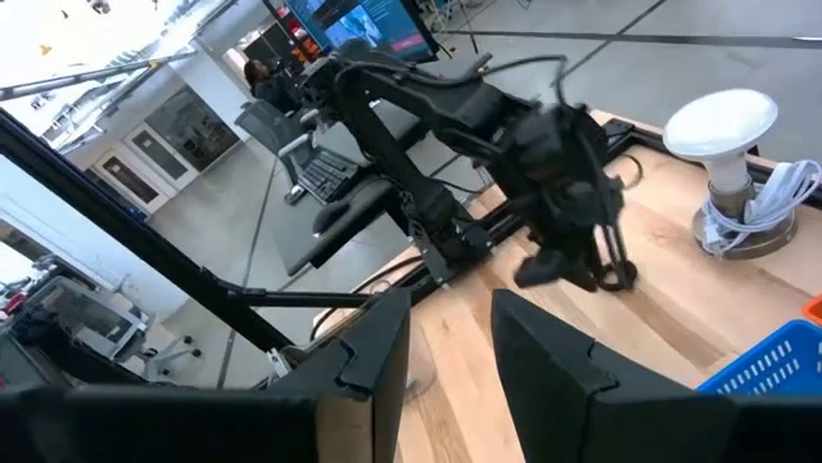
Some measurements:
left or right of the gripper, the blue basket seen at 777,368?
right
how much further does the gripper need to advance to be level with the blue basket seen at 777,368
(Unit: centimeters)
20.6 cm
Tell me the up/down offset of the blue basket seen at 777,368 relative to the end effector's line of sight in the wrist image. (Unit: centimeters)
18.5 cm down
